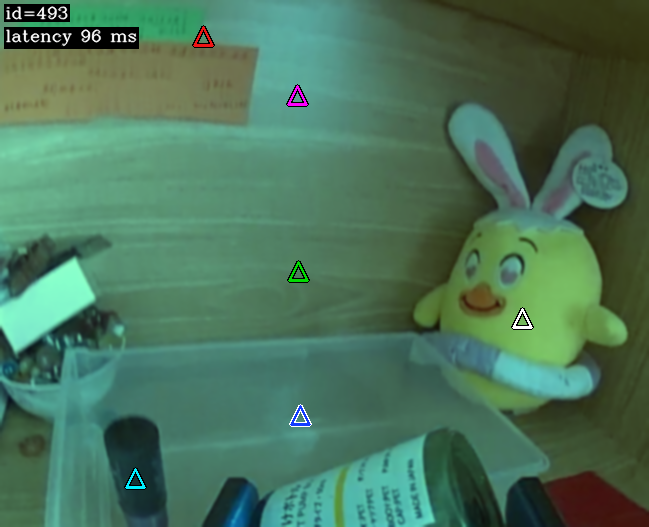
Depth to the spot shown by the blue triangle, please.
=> 35.5 centimetres
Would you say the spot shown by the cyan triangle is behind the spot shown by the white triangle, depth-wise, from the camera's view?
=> No
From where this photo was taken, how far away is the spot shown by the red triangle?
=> 34.5 centimetres
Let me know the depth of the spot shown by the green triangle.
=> 44.3 centimetres
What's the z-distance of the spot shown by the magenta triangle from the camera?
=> 38.8 centimetres
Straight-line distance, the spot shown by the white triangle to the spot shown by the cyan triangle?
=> 29.8 centimetres
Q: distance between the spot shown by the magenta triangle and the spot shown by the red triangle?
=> 9.2 centimetres
